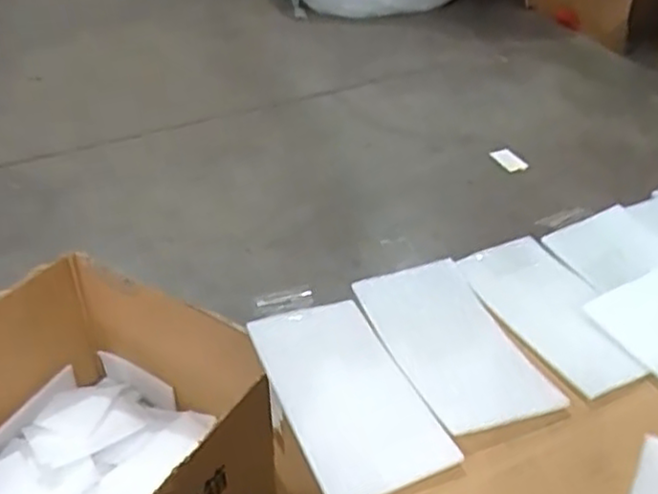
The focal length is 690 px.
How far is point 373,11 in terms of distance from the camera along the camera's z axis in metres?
2.78

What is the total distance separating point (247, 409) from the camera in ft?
2.48

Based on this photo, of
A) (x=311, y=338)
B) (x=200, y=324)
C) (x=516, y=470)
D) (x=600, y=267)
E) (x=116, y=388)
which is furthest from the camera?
(x=116, y=388)

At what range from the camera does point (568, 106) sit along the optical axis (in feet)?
6.25

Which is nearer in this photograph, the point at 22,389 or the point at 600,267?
the point at 600,267

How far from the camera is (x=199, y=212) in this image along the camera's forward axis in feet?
5.35

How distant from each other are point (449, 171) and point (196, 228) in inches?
28.33

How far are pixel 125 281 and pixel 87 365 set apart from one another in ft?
0.71

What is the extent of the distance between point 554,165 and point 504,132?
0.21 metres

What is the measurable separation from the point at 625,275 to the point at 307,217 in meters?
1.36

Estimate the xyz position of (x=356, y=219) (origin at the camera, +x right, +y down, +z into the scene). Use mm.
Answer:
(74, -74, 1881)

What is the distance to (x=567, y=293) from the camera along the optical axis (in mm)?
482

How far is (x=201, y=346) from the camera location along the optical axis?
3.222 feet

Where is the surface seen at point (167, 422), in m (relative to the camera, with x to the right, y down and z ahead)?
(-0.233, 0.254, 1.001)

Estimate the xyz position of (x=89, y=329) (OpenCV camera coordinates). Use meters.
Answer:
(-0.362, 0.125, 1.045)

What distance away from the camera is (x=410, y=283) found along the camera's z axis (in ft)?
1.62

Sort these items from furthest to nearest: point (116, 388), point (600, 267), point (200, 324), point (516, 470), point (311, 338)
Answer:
1. point (116, 388)
2. point (200, 324)
3. point (600, 267)
4. point (311, 338)
5. point (516, 470)

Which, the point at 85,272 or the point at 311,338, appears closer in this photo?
the point at 311,338

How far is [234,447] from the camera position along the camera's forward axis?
77.0cm

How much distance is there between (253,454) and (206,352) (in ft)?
0.79

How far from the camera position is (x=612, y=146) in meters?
2.03

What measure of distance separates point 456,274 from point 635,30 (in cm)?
223.9

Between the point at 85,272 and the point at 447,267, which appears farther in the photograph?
the point at 85,272
